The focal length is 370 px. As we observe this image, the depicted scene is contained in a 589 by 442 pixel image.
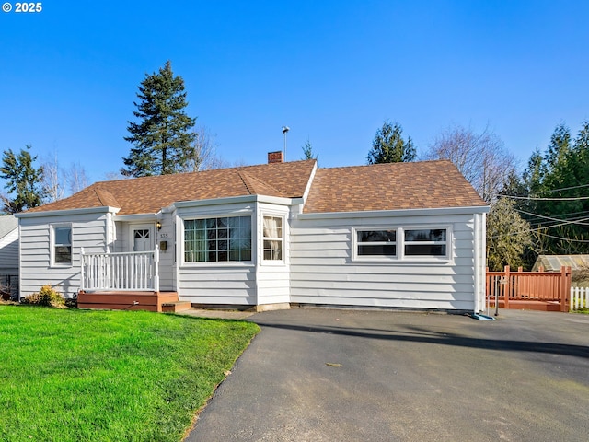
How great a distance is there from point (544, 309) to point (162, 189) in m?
14.3

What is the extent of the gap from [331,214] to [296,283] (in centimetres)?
235

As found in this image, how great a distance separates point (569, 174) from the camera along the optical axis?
91.2ft

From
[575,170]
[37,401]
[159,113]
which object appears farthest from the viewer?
[159,113]

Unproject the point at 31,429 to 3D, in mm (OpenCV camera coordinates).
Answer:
(-2182, 1731, 3035)

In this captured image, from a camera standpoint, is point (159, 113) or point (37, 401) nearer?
point (37, 401)

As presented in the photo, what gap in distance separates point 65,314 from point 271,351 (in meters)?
5.92

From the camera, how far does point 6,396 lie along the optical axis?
368cm

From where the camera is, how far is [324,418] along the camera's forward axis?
356 centimetres

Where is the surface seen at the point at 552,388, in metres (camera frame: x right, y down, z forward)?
(3.19, 2.07, 4.52)

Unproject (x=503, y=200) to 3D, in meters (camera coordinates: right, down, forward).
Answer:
(13.20, -1.31, 23.05)

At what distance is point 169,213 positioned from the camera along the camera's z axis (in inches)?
469

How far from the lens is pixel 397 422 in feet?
11.5

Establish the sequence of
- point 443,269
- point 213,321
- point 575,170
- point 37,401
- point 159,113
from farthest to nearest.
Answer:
1. point 159,113
2. point 575,170
3. point 443,269
4. point 213,321
5. point 37,401

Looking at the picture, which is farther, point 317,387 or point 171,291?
point 171,291

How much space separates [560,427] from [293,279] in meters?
8.09

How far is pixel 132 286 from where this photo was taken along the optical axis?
36.3 feet

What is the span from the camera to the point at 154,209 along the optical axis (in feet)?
41.4

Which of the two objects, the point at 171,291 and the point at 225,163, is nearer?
the point at 171,291

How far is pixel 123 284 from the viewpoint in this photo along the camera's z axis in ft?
38.0

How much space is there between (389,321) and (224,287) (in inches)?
185

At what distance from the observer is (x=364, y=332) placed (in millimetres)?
7531

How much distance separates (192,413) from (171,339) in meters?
2.83
